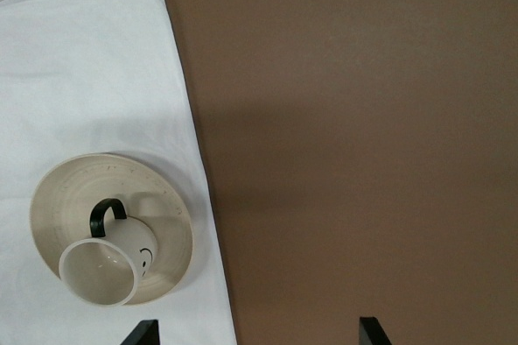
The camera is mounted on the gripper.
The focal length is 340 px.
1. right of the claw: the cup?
No.
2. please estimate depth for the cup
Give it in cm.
About 49.3 centimeters.
